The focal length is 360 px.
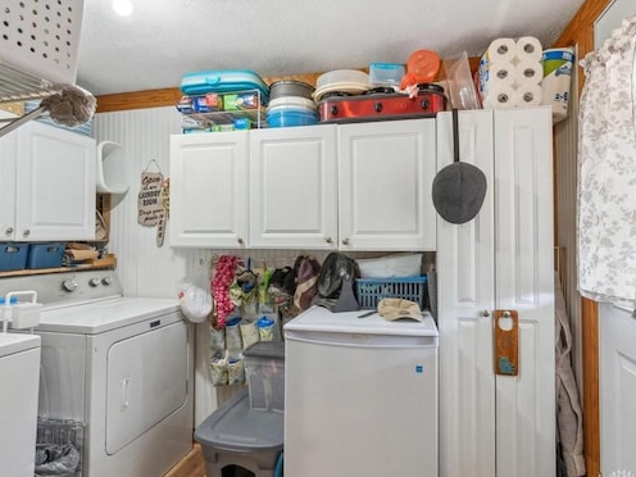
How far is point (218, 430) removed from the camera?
1.88 meters

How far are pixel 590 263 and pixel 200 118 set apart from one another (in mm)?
2192

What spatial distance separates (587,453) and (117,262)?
3051 millimetres

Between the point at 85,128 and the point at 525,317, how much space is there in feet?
9.41

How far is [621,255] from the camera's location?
1215mm

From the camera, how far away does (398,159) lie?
1.83 meters

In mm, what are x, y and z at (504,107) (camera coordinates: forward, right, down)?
(1694, 908, -639)

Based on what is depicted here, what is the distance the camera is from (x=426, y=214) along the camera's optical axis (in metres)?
1.78

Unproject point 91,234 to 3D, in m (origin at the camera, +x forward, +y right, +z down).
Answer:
(2.50, -1.52, -0.03)

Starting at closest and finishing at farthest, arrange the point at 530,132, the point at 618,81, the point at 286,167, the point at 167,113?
the point at 618,81, the point at 530,132, the point at 286,167, the point at 167,113

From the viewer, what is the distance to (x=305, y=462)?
1.65 meters

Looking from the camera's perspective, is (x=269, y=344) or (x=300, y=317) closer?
(x=300, y=317)

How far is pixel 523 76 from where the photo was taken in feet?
5.56

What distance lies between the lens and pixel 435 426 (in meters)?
1.54

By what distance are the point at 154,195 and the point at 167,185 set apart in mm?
124

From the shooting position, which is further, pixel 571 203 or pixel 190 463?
pixel 190 463

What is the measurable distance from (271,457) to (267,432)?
115 millimetres

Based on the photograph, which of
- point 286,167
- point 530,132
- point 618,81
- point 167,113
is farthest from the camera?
point 167,113

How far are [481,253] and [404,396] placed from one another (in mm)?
742

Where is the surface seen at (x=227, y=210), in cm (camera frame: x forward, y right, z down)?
(212, -52, -16)

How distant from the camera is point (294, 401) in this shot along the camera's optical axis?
5.48 feet

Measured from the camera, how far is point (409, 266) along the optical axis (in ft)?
6.36

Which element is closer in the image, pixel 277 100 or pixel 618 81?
pixel 618 81
